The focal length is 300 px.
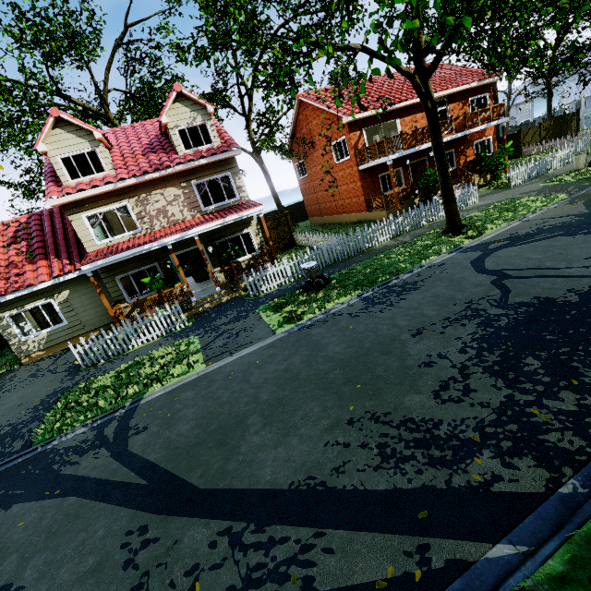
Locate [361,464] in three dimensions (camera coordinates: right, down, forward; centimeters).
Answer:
(95, 242, 425)

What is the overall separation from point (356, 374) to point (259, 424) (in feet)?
7.19

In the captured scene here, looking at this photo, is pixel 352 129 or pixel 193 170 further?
pixel 352 129

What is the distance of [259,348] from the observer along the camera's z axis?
8664 mm

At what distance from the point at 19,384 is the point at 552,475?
16217 millimetres

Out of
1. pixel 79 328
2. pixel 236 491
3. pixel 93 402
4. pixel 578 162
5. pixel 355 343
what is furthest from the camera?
pixel 578 162

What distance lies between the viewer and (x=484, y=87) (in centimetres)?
2197

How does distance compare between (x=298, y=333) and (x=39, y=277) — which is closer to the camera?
(x=298, y=333)

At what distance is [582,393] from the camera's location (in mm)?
4207

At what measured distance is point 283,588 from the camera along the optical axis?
3.19 m

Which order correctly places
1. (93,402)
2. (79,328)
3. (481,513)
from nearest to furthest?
(481,513), (93,402), (79,328)

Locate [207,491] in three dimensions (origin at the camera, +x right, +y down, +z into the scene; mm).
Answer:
(-1377, 3064, 4613)

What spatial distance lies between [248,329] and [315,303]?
2462 mm

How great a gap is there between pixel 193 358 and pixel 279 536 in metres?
6.29

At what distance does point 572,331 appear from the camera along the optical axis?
5379mm

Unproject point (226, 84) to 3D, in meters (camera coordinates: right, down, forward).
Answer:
(-6.68, -20.50, 28.70)

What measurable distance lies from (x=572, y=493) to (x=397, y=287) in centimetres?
687

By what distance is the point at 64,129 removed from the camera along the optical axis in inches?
485

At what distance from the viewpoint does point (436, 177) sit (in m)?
18.5

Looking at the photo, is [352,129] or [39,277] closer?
[39,277]

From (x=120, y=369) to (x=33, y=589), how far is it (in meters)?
6.73

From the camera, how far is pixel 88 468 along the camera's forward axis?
6.02 m

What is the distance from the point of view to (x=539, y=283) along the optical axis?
7.21m
